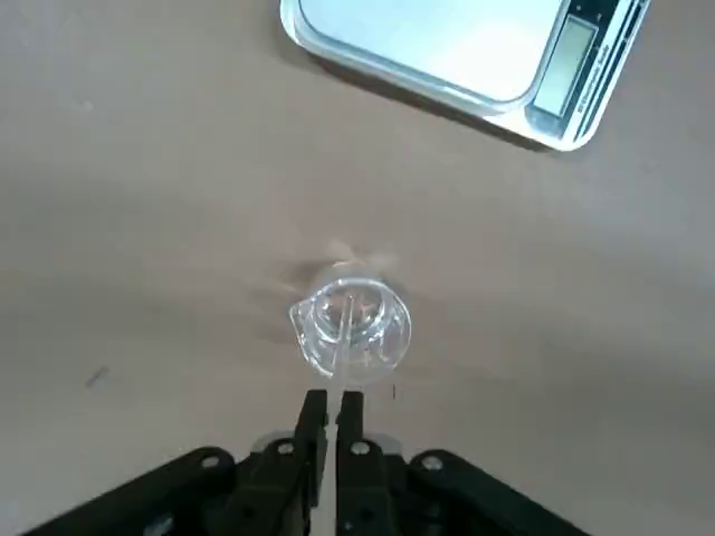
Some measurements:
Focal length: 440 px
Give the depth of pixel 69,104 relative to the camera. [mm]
That's 255 millimeters.

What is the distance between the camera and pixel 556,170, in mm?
Approximately 290 millimeters.

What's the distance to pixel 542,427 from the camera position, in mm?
Depth: 330 millimeters.

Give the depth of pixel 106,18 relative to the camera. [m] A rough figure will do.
Depth: 0.25 meters.

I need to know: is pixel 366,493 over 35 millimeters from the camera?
yes

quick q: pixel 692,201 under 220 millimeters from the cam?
no

